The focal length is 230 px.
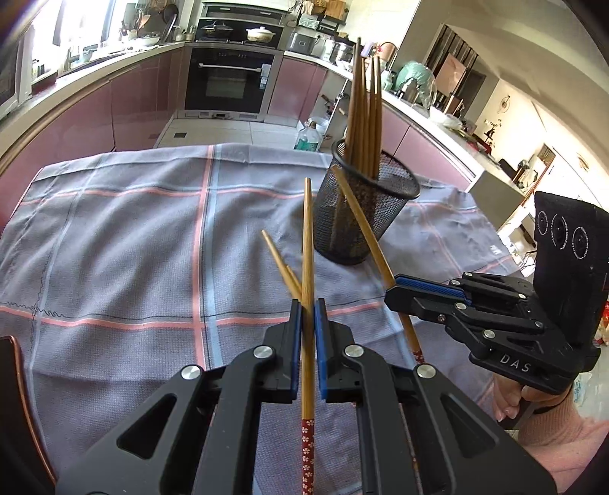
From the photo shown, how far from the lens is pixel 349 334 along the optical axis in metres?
0.096

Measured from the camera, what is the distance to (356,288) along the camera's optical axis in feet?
0.719

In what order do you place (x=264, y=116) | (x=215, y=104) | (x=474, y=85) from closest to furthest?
(x=215, y=104) < (x=264, y=116) < (x=474, y=85)

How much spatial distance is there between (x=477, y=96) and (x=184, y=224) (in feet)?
16.487

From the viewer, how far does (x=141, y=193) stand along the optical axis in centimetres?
20.3

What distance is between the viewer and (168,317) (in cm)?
14.4

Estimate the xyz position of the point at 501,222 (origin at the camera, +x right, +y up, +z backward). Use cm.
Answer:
(101.4, 12.3, -90.4)

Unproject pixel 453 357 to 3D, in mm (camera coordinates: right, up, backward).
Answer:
(158, -120, -195)

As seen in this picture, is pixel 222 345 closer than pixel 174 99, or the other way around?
pixel 222 345

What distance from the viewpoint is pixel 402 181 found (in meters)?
0.217

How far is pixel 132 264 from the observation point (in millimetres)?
156

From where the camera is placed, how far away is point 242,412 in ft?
0.167

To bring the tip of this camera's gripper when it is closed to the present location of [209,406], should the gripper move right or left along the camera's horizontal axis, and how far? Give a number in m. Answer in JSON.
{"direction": "left", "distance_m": 0.033}

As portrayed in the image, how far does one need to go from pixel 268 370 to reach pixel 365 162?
20.4cm

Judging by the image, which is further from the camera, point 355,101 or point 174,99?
point 174,99

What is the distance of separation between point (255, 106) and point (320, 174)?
2137 mm

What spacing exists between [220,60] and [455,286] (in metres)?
2.308

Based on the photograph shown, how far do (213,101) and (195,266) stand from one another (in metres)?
2.284

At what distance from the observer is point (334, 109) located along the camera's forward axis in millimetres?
1540

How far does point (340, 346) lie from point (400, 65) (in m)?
1.967

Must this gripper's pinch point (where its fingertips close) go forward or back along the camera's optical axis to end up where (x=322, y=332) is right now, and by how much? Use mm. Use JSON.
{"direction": "back", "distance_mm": 38}

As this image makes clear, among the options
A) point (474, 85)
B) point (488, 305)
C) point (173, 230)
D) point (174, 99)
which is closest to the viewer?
point (488, 305)

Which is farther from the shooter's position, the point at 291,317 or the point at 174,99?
the point at 174,99

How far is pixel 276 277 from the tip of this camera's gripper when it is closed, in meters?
0.076

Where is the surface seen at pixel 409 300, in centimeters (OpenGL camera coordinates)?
(6.6, -3.5, -13.8)

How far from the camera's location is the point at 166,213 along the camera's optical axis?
20.1cm

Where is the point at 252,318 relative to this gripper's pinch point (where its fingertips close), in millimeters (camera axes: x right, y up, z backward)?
(-41, -20, -38)
